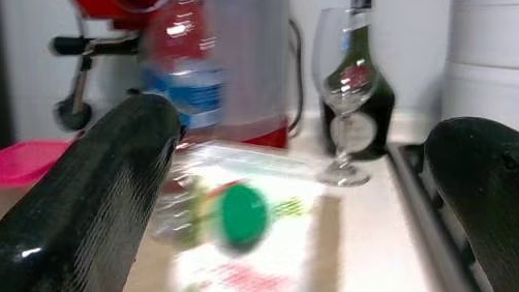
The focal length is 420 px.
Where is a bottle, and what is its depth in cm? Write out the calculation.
Location: (183, 73)
Opposite edges: (144, 71), (213, 55)
Apparent span = √((213 − 144)² + (71 − 55)²) = 71 px
Real span ≈ 5.5 cm
Distance = focal length × real span / apparent span = 420 × 5.5 / 71 = 32.5 cm
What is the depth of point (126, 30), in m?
0.483
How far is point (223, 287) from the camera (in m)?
0.206
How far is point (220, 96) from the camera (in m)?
0.352
